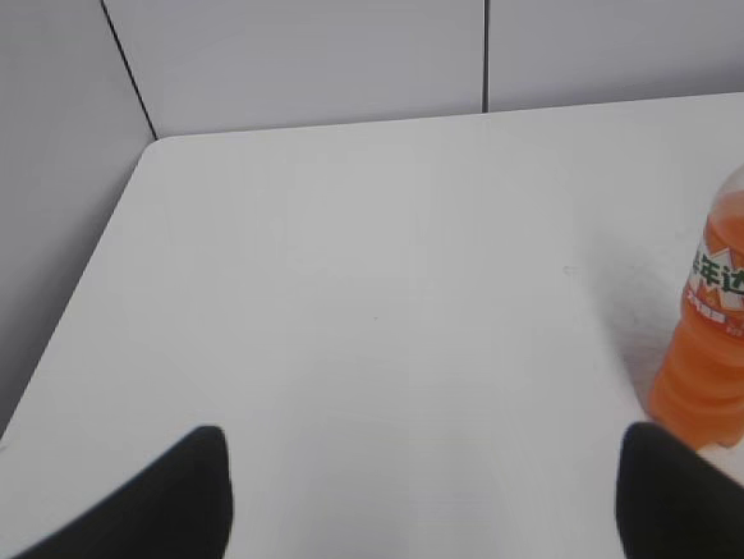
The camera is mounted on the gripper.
from the fingertips, is the bottle at pixel (x=743, y=320) under 30 in away
Write 1 for yes and 0 for no.
1

